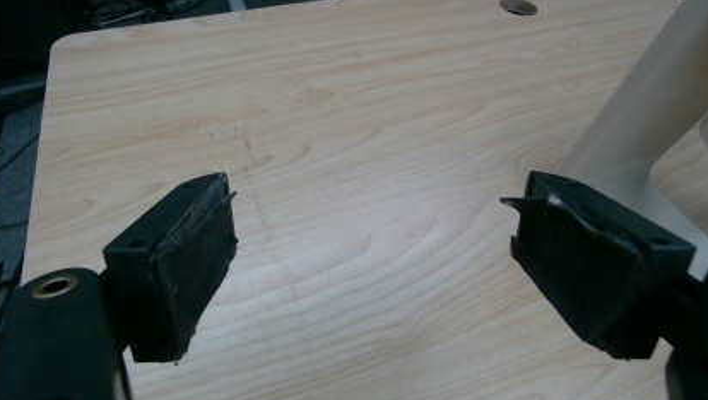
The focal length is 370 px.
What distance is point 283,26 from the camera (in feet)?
1.406

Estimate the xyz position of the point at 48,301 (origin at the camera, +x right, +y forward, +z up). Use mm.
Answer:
(-51, 61, -17)

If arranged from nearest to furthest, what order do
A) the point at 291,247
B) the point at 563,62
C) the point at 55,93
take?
the point at 291,247 → the point at 55,93 → the point at 563,62

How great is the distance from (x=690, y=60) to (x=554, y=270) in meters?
0.162

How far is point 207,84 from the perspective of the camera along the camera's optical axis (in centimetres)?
35.7

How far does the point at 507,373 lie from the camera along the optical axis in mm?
215

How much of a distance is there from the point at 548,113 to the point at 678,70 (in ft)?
0.608

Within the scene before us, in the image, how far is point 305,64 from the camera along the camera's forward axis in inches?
15.23

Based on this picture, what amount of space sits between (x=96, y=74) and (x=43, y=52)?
4.067 ft

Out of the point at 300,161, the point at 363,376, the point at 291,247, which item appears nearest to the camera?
the point at 363,376

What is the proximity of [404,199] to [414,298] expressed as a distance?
8.0 cm

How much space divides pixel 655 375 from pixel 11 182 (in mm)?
1538

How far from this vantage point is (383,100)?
0.359 m

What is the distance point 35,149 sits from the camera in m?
1.193

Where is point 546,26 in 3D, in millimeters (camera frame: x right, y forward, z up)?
(241, 465, 218)

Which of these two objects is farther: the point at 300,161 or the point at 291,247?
the point at 300,161

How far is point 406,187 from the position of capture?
0.295 metres

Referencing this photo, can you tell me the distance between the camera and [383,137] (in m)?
0.327

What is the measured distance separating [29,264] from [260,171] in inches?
6.36

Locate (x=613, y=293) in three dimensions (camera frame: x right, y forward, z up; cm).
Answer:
(5.1, 7.2, -1.8)

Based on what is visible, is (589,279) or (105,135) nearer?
(589,279)

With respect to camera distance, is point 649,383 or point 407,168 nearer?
point 649,383

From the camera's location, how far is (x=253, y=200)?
278 mm
